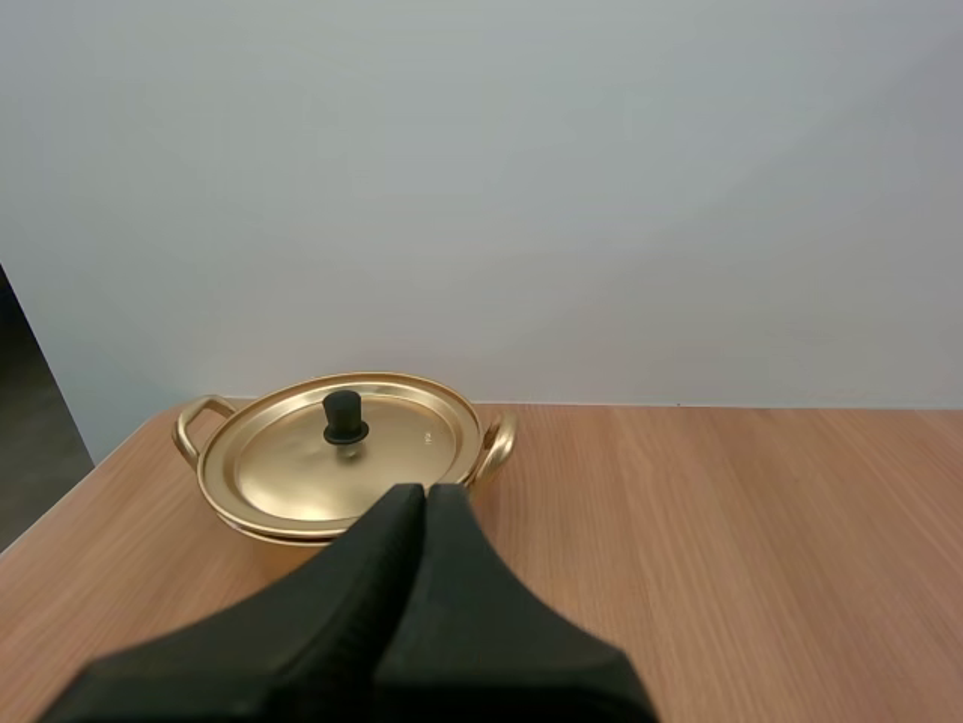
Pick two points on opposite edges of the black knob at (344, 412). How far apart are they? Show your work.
Real span ≈ 3.3 cm
Edge pixels: (344, 389), (346, 444)
Span in pixels = √((346 - 344)² + (444 - 389)²) = 55 px
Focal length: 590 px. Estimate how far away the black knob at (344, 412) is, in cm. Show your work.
Depth = focal length · real span / span in pixels = 590 · 3.3 / 55 = 35.4 cm
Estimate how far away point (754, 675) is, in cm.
29.5
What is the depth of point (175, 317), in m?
0.514
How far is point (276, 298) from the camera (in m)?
0.502
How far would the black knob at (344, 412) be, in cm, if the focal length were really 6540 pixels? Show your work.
Depth = focal length · real span / span in pixels = 6540 · 3.3 / 55 = 392.4 cm
